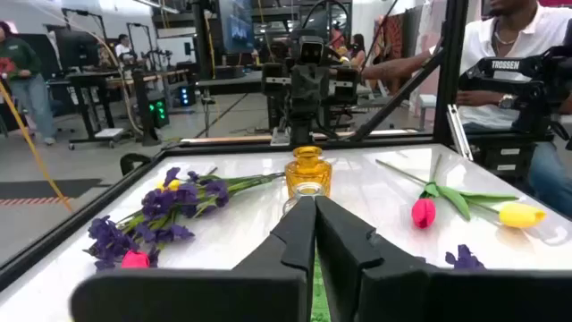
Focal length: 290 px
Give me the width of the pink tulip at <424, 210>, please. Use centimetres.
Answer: 3 centimetres
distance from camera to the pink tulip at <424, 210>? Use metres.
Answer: 0.40 metres
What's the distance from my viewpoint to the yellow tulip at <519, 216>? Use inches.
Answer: 14 inches
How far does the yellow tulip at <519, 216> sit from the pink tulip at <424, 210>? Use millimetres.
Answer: 113 millimetres
